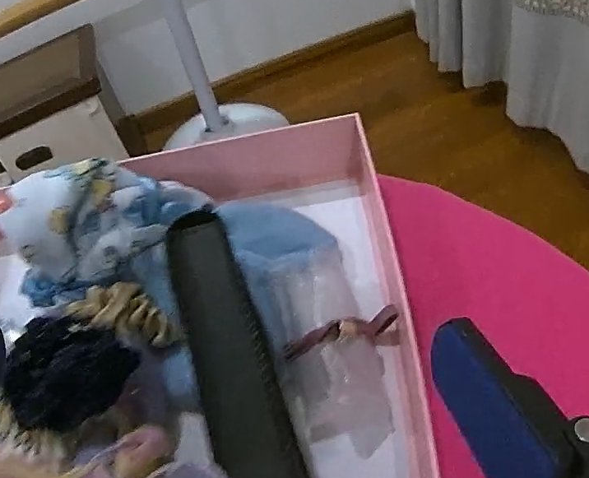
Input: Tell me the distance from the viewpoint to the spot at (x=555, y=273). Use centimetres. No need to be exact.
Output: 25
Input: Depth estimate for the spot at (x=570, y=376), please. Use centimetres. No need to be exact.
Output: 21
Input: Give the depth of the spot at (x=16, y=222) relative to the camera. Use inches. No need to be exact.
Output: 9
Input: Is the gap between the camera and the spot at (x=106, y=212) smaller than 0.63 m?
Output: yes
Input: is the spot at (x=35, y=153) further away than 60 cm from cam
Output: yes
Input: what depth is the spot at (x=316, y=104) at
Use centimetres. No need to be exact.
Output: 154
